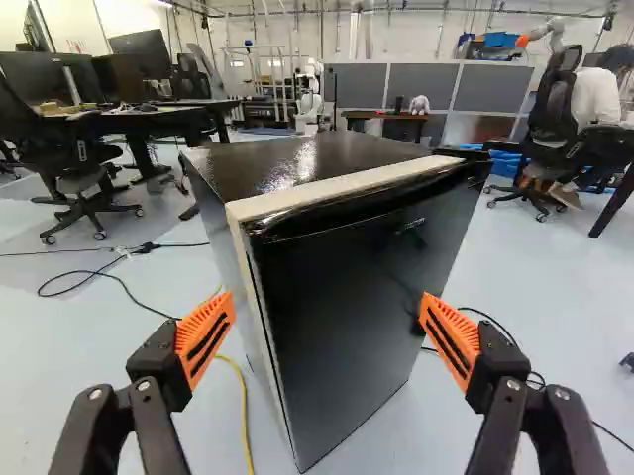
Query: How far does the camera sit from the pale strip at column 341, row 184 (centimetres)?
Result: 32.2
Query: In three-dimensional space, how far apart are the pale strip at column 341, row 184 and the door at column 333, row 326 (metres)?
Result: 0.216
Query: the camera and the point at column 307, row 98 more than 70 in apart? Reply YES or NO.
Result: YES
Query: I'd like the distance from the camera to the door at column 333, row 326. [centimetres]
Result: 37.2
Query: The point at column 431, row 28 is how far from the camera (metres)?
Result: 6.212
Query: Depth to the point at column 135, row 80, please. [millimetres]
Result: 1510
